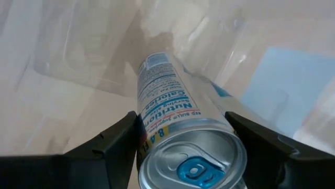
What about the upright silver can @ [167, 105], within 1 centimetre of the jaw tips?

no

